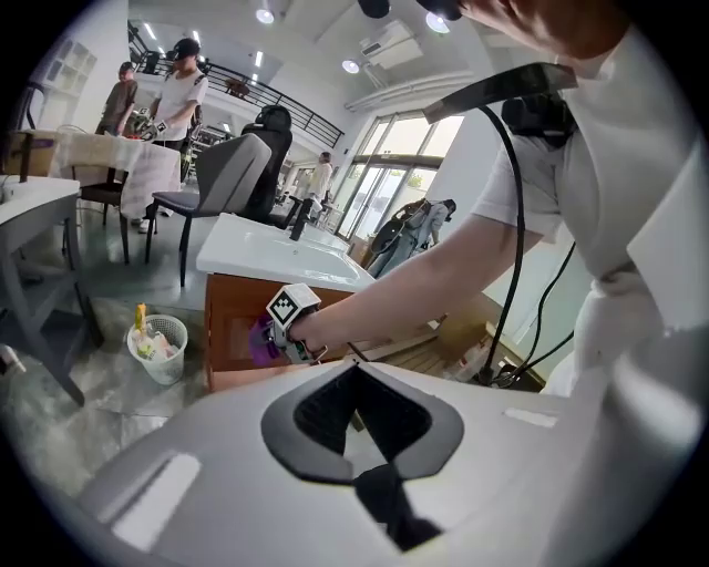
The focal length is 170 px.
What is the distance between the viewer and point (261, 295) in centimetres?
38.7

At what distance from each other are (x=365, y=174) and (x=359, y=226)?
67.52 inches

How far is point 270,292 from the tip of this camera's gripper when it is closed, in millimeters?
361

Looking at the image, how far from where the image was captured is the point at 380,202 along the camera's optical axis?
13.293 ft

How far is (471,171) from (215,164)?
11.321ft

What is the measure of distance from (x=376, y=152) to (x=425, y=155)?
1847 millimetres

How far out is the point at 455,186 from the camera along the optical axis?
2434 millimetres

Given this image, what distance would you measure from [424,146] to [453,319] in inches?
154.82

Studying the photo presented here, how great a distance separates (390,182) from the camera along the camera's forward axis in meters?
3.904

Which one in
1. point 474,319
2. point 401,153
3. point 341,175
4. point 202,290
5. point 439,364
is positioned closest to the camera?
point 202,290

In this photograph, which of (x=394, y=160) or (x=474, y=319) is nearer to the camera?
(x=474, y=319)

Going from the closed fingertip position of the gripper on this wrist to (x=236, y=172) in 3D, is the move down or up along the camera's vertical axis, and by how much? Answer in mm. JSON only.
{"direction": "up", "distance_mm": 574}

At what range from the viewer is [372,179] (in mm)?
4282

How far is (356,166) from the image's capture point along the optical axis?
4.846m

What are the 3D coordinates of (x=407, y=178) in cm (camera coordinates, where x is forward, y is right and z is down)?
(353.6, 128.6, -246.5)

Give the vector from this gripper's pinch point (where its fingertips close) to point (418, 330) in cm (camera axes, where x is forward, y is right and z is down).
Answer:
(190.6, 82.1, 57.5)

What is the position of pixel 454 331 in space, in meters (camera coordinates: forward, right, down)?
(2.196, 1.496, 0.741)

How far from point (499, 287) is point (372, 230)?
3010mm

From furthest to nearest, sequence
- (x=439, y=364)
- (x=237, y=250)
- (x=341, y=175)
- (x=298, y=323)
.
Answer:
(x=341, y=175) > (x=439, y=364) > (x=237, y=250) > (x=298, y=323)

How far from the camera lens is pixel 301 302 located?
28.6cm

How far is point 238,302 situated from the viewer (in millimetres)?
360

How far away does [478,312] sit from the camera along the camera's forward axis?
79.53 inches

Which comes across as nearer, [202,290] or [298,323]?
[298,323]

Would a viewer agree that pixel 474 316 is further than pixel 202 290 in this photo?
Yes

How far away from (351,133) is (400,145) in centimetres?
228.3

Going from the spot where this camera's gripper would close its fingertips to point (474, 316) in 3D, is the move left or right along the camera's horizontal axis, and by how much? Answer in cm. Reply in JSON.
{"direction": "right", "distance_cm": 171.2}

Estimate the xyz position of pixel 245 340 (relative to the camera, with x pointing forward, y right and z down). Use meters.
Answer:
(0.426, -0.316, 0.173)
